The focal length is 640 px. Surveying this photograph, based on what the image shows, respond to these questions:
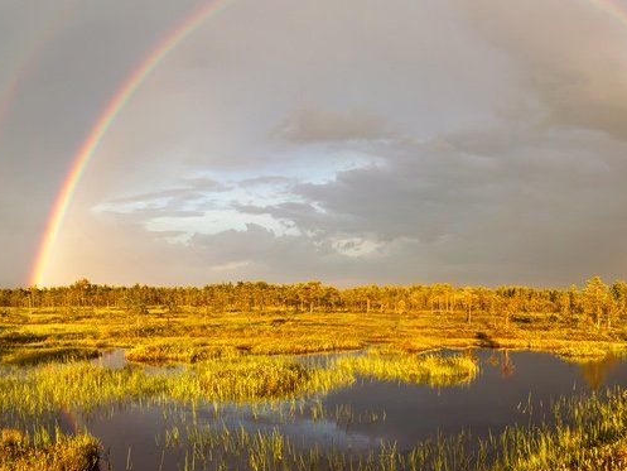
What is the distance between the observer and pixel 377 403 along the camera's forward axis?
113 ft

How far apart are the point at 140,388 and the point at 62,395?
4.88 m

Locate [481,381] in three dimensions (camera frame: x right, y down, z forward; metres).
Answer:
(10.14, 10.16, 45.30)

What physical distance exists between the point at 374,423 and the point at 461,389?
45.5 ft

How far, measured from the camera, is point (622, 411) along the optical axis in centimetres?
3209

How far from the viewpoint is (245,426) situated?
26106 millimetres

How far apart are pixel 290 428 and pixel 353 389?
40.4ft

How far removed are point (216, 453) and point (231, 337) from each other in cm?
4496

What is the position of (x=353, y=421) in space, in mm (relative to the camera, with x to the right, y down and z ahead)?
(1470, 8471, 28889)

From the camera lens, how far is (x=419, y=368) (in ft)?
153

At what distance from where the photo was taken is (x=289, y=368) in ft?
136

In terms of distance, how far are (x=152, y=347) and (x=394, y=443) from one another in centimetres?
3109

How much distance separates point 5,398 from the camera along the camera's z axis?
87.0 feet

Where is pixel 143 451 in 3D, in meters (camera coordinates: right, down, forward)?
(-6.12, 7.79, 21.24)

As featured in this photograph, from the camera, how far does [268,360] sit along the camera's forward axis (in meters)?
45.6

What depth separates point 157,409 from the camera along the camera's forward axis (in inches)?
1108

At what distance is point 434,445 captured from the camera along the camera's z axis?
25229 mm
